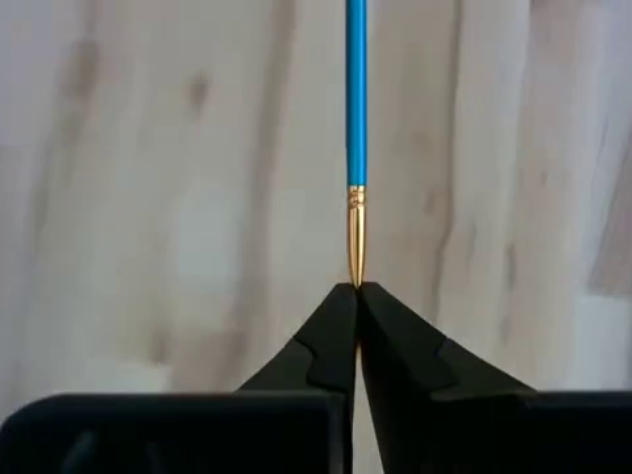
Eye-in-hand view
pixel column 241, row 33 range from camera	241 millimetres.
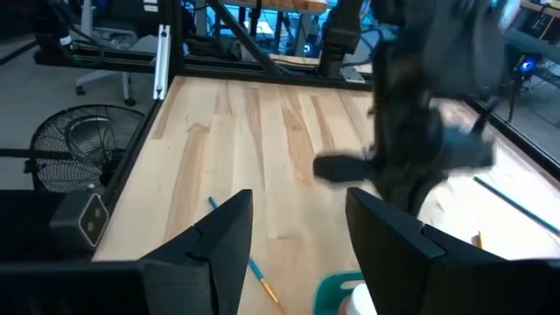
pixel column 542, row 15 range from camera	2841 millimetres.
